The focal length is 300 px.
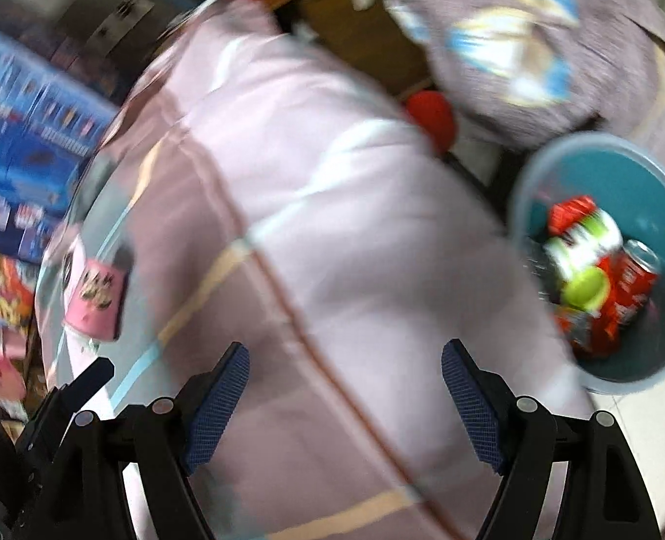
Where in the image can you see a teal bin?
(664, 187)

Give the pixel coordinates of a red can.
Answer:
(632, 270)

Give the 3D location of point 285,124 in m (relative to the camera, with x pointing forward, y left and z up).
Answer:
(0.208, 0.037, 0.110)

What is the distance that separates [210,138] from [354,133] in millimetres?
159

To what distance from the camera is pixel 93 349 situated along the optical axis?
12.15 inches

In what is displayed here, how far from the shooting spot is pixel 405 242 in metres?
0.160

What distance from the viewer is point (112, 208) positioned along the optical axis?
1.147ft

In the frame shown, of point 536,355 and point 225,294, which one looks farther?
point 225,294

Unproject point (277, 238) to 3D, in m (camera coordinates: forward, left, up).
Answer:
(0.209, 0.039, 0.022)

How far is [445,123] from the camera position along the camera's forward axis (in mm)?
595

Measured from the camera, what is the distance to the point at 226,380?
0.092 meters

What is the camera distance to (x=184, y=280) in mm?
247

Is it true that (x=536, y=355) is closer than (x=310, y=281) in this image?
Yes

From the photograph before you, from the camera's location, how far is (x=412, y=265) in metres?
0.157

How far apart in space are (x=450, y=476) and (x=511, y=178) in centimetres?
47.0

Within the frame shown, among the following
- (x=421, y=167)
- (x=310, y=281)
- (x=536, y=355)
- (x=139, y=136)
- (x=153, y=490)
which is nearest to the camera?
(x=153, y=490)

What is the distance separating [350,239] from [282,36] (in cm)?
21.8

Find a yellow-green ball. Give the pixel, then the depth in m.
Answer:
(588, 288), 0.235 m

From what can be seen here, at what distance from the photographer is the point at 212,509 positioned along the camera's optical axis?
0.189 m

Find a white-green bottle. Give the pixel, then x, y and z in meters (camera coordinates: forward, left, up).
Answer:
(590, 241), at (0.234, -0.277, 0.030)

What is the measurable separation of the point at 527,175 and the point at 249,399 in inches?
10.94
